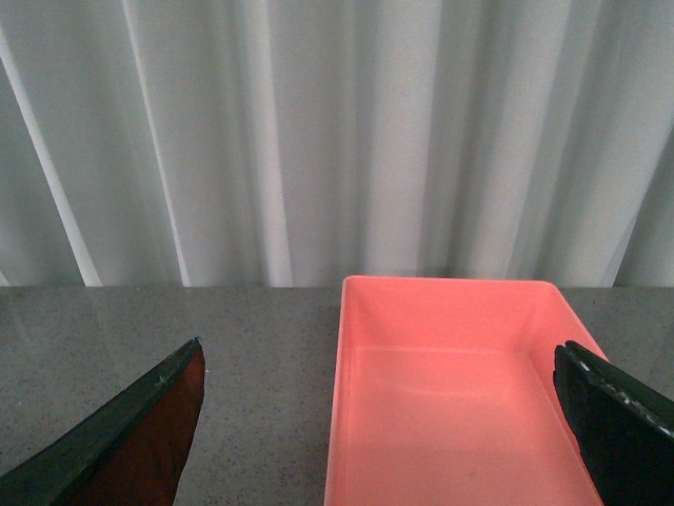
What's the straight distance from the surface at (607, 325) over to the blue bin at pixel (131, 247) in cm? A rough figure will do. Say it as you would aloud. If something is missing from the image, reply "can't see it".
can't see it
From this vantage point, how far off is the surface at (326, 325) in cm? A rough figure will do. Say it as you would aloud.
Fifty-nine centimetres
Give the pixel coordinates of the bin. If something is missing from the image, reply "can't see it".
(453, 410)
